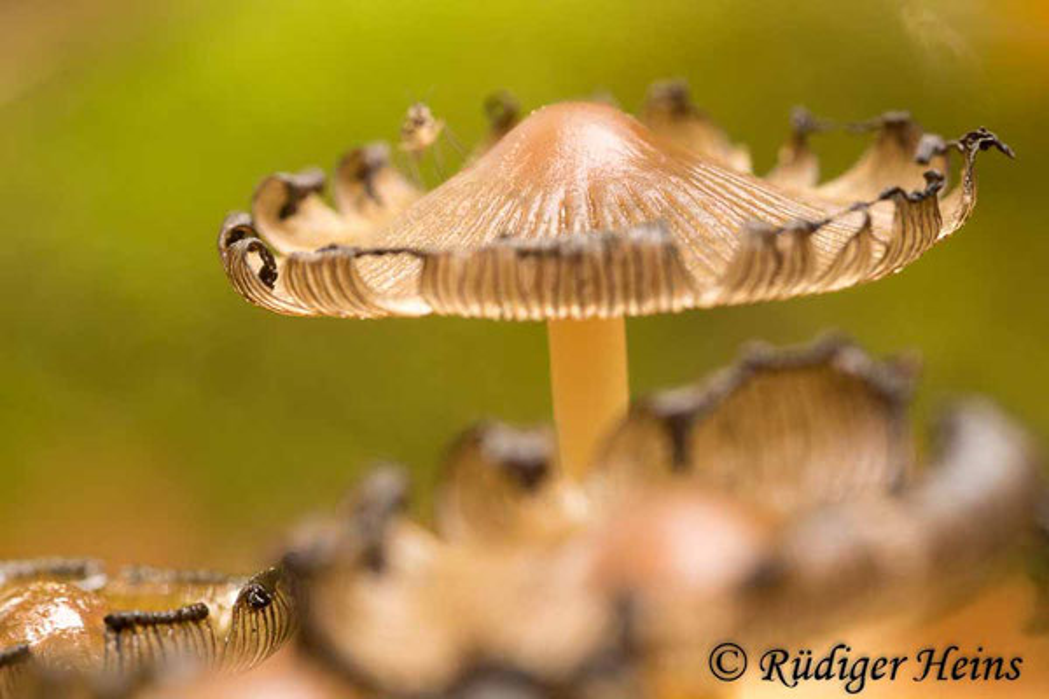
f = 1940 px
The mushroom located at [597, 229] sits 0.108 m from the camera.
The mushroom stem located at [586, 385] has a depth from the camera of 0.117 m.
